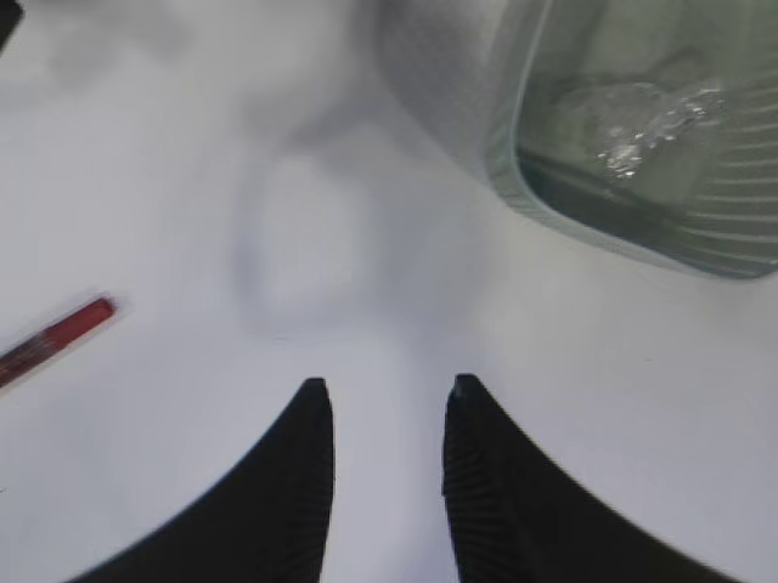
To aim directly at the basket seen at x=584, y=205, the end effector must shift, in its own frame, down.
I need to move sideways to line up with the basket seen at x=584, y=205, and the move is 12.0 centimeters to the right.
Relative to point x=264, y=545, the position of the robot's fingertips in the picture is higher.
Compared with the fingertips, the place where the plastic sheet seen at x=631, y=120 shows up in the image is higher.
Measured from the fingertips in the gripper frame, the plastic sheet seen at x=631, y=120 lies 13.2 centimeters to the right, 1.4 centimeters up and 21.3 centimeters forward.
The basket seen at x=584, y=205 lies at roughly 34.9 centimeters from the camera.
